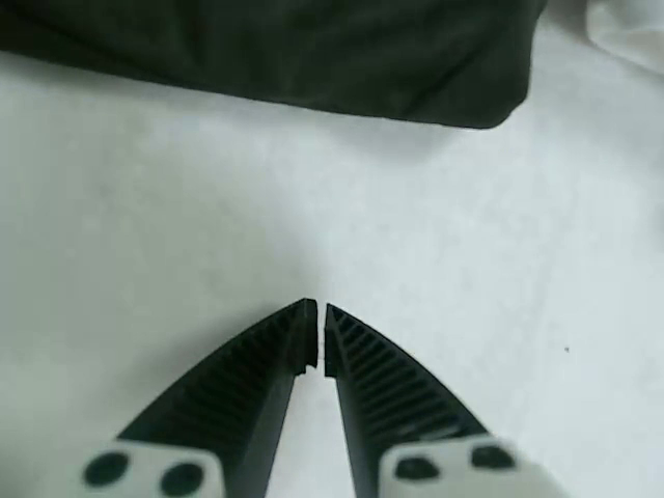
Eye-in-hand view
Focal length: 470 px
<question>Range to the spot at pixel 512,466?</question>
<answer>Roughly 7.4 cm.</answer>
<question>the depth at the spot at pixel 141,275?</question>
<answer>About 12.7 cm from the camera.</answer>
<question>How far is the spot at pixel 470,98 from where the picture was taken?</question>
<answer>Close to 12.9 cm.</answer>
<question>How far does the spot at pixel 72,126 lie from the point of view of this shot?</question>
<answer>Maybe 12.3 cm.</answer>
